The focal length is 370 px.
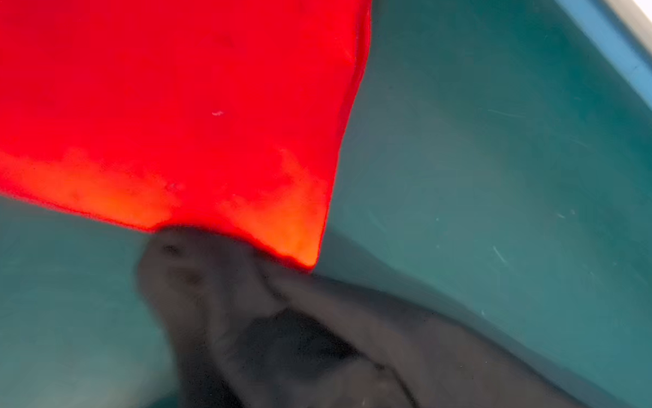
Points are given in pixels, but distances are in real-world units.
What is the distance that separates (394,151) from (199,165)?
10.4 cm

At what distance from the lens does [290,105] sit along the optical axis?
0.160 metres

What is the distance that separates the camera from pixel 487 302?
0.696 ft

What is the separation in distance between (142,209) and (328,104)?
0.282 feet

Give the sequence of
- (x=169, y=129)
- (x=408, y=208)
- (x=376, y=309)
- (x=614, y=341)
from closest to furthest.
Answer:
(x=169, y=129)
(x=376, y=309)
(x=408, y=208)
(x=614, y=341)

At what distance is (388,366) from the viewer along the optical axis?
187 mm

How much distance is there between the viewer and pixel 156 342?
17.5cm

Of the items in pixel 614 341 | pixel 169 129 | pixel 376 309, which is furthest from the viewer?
pixel 614 341

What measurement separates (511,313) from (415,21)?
0.170 metres

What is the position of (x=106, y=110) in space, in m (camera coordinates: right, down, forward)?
(-0.081, -0.032, 0.146)

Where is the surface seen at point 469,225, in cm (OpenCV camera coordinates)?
(8.6, 1.3, 21.2)

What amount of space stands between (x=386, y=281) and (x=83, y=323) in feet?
0.486

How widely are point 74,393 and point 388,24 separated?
231 millimetres

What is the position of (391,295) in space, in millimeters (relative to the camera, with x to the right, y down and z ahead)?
(37, 48, 196)

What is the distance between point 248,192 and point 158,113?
43mm

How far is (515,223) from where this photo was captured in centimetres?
21.8

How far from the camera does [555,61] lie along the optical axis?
22.8 centimetres

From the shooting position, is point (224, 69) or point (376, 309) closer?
point (224, 69)

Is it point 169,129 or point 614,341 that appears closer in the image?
point 169,129

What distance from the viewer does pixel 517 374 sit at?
210 mm

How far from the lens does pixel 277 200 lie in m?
0.159

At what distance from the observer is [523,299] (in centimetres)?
21.7

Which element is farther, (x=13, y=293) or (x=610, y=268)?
(x=610, y=268)
